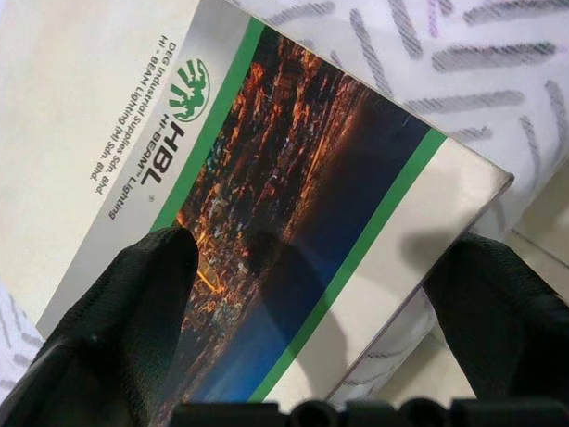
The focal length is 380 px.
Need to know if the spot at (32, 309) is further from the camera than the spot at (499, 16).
yep

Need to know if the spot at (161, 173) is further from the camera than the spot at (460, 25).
yep

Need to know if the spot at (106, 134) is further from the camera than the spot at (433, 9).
yep

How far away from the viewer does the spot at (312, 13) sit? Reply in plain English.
Along the camera's viewing axis, the spot at (312, 13) is 4.9 inches out.

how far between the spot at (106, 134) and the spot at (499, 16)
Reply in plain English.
The estimated distance from the spot at (499, 16) to the spot at (106, 134) is 6.1 inches.

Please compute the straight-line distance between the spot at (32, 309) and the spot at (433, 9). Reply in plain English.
The distance separating the spot at (32, 309) and the spot at (433, 9) is roughly 8.7 inches.

